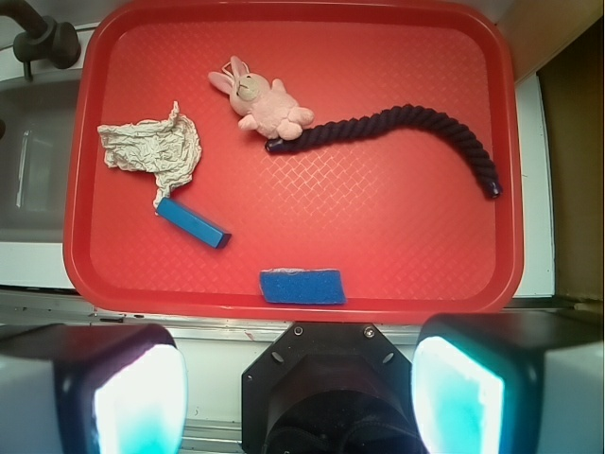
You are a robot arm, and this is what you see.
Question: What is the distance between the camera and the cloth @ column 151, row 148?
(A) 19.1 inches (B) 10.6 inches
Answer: B

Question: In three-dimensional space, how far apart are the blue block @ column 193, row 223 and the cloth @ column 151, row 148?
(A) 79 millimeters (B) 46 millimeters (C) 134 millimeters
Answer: A

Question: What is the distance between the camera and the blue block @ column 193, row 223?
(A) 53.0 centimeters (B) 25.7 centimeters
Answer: B

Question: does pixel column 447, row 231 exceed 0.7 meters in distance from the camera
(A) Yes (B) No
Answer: B

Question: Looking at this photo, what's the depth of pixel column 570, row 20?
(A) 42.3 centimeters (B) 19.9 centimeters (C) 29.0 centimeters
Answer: B

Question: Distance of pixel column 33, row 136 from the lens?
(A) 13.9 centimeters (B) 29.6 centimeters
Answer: B

